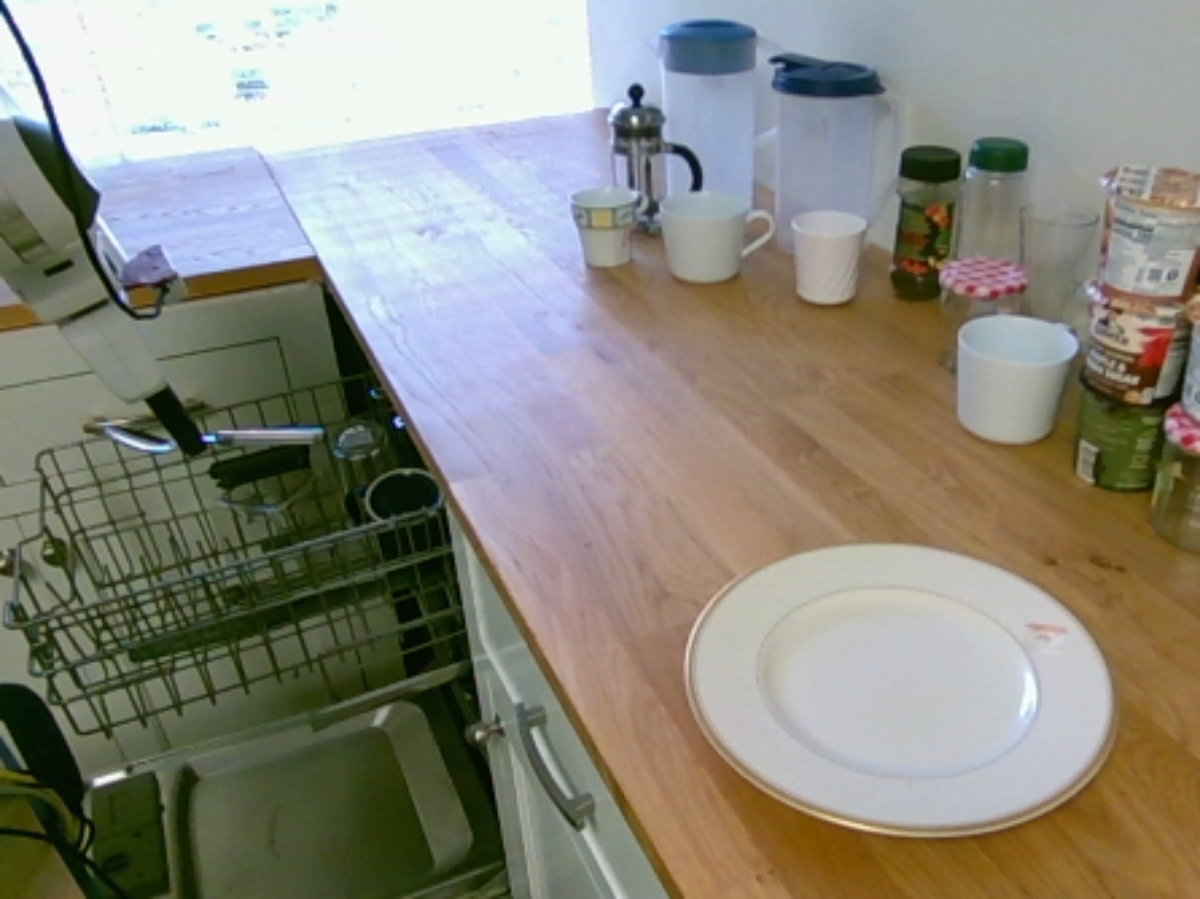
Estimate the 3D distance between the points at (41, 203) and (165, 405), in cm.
24.4
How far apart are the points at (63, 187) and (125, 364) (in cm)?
14.8
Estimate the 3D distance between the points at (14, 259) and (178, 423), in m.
0.232
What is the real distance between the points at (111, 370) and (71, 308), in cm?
5.3
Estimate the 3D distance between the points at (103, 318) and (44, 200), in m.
0.112
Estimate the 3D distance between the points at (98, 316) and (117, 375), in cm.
4.7
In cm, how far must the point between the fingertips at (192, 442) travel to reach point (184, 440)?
1.4
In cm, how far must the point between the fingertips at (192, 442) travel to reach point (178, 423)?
3.0
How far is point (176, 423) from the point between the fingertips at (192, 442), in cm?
3.1
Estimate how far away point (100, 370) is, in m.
0.817
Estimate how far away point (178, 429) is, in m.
0.951
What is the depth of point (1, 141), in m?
0.706
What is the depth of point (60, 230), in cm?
74.3
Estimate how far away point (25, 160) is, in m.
0.710
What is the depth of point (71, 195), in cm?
73.5
